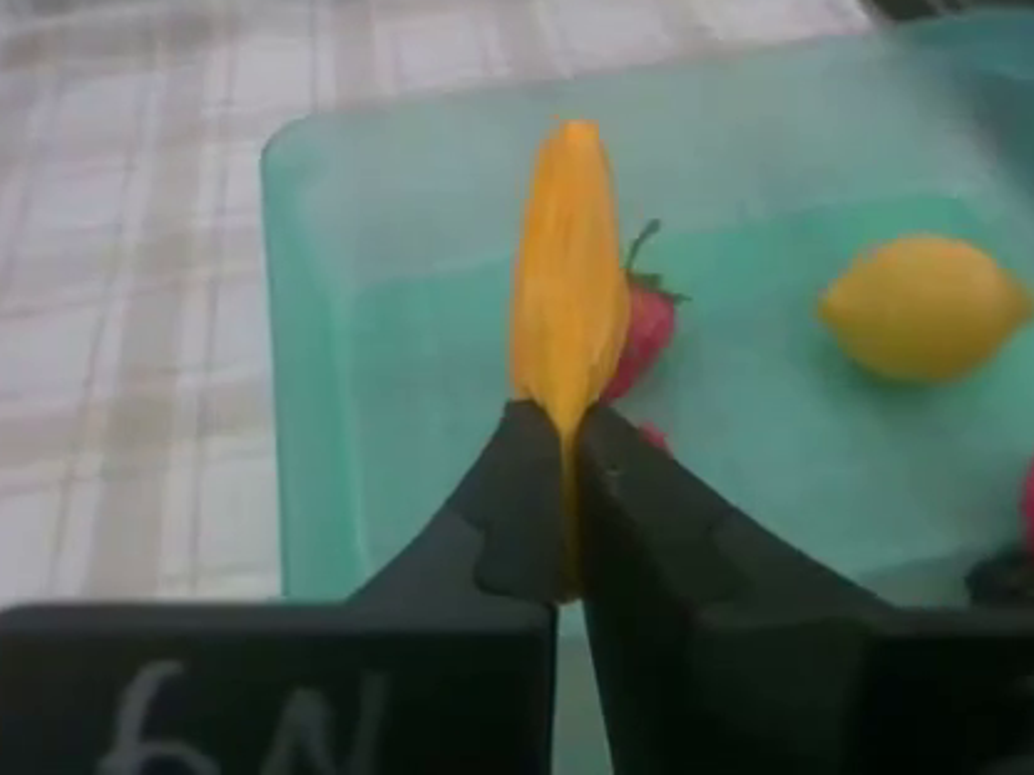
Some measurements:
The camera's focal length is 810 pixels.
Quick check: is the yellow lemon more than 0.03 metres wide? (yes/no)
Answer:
Yes
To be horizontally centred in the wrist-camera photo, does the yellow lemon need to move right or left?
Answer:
left
